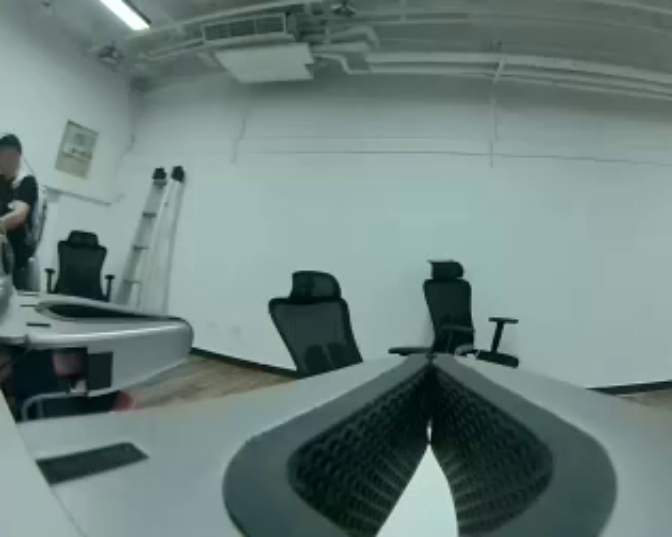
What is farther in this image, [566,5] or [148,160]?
[148,160]

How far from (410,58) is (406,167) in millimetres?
927

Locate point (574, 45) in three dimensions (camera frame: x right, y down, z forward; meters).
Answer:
(2.078, -1.988, 1.900)

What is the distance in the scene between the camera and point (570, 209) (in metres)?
2.16

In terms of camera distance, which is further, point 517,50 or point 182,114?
point 182,114

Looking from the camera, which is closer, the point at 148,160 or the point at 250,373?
the point at 250,373

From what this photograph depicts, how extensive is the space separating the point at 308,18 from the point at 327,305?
235.5 centimetres

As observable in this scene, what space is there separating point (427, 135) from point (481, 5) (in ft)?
4.10

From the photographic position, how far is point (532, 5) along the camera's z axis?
173.7cm

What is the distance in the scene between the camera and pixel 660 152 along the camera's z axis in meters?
1.81

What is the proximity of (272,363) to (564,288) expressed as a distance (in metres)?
2.62

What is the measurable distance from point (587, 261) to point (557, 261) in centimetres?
26.7

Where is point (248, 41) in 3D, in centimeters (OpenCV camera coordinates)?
(-86.1, -185.8, 239.2)

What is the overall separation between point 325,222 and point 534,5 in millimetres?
2667

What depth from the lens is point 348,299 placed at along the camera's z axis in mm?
2812

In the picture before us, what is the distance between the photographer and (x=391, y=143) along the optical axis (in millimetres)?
2694

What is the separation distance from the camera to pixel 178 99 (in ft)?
11.74

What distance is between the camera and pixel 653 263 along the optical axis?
6.201ft

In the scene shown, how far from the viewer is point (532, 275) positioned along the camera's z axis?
2295 millimetres

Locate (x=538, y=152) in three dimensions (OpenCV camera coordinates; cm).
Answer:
(170.6, -96.1, 224.9)

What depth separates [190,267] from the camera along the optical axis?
3.38 metres
